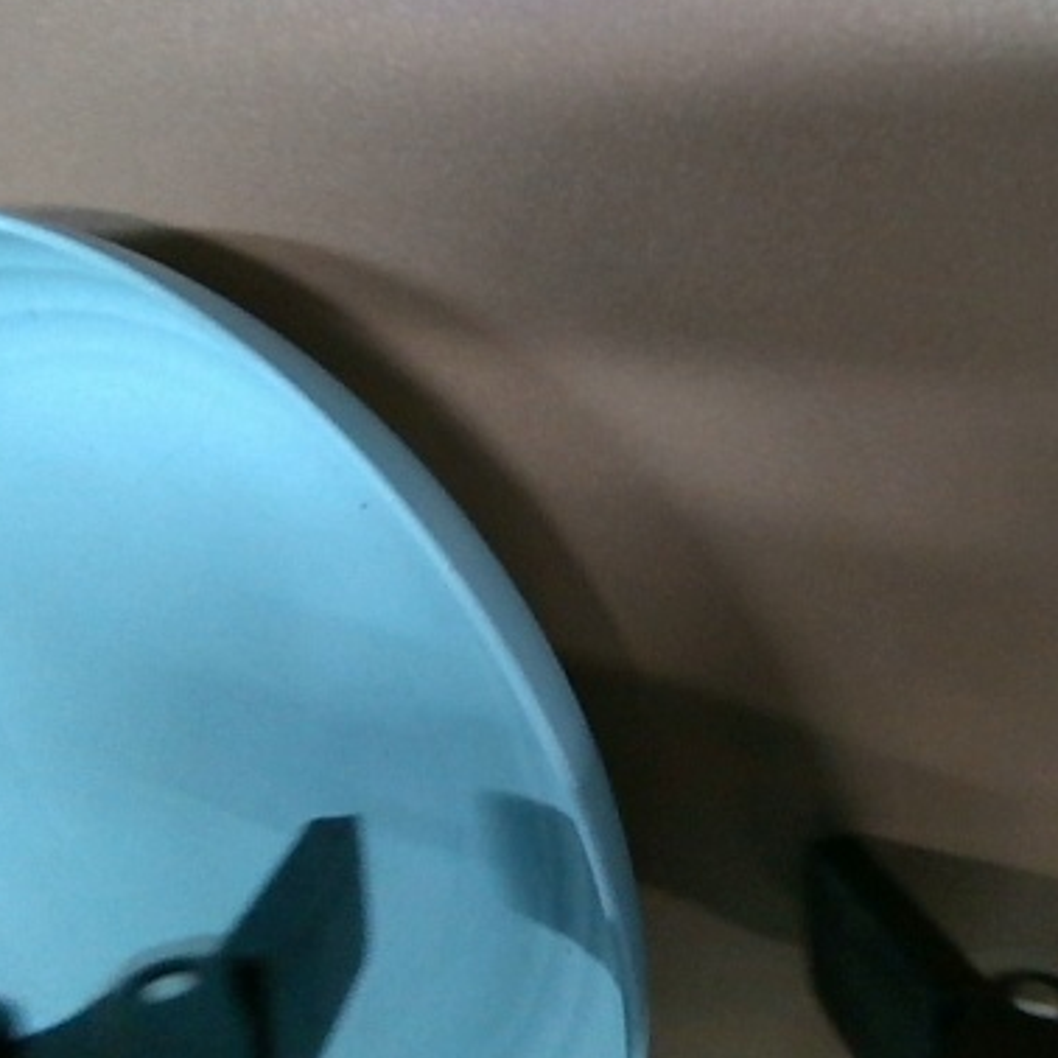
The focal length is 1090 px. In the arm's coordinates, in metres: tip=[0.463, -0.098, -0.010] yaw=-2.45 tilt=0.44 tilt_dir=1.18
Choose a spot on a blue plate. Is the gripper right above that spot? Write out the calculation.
Blue plate: pixel (118, 600)
Going straight down, the gripper lands at: (595, 849)
Gap right in the image: about -0.092 m
Gap up in the image: about 0.025 m
Image right, in the arm's axes = (cos(yaw), sin(yaw)) = (cos(-2.45), sin(-2.45)) = (-0.770, -0.638)
Image up, in the arm's axes = (-sin(yaw), cos(yaw)) = (0.638, -0.770)
Move = gap right * image right + gap up * image up = -0.092 * (-0.770, -0.638) + 0.025 * (0.638, -0.770) = (0.087, 0.039) m
New position = tip + move = (0.463, -0.098) + (0.087, 0.039) = (0.550, -0.059) m
Length of the move = sqrt(0.087^2 + 0.039^2) = 0.095 m
Lined up (within 0.02 m)? 0.095 >= 0.02, so no
